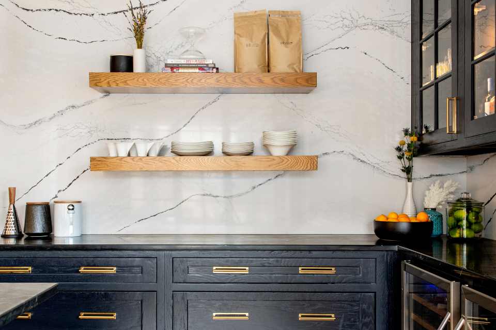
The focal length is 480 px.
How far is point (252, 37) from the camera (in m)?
2.787
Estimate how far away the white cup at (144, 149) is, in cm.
271.9
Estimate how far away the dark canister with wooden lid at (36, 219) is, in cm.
268.4
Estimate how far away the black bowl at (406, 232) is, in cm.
244.1
